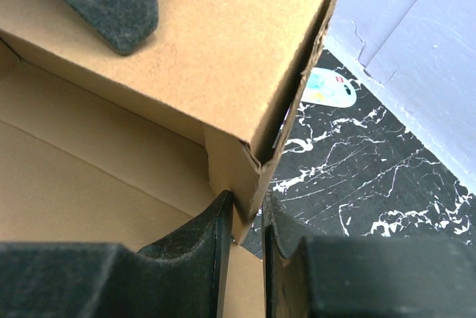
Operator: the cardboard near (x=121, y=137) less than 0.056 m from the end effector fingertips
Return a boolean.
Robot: False
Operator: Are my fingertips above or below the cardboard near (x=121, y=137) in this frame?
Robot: Below
